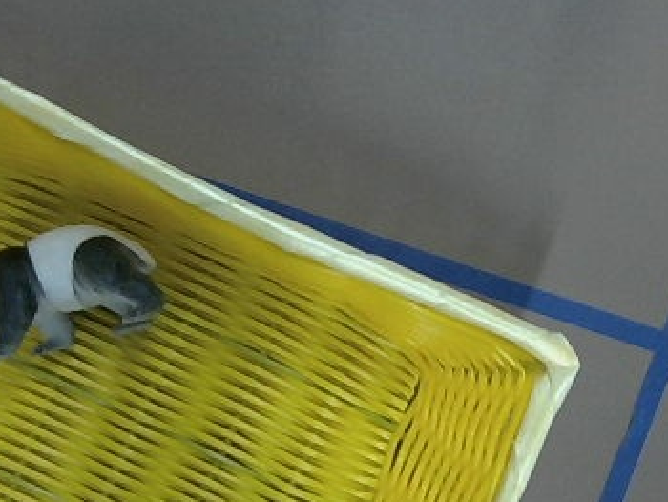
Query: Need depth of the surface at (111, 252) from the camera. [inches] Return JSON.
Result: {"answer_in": 13.0}
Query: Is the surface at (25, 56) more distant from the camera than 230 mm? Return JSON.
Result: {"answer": true}
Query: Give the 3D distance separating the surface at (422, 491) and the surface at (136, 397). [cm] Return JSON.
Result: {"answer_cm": 12.2}
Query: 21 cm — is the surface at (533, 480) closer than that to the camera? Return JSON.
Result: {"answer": false}
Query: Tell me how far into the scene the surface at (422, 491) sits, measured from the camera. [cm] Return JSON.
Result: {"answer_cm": 33.8}
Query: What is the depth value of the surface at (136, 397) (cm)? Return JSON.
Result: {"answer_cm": 36.1}
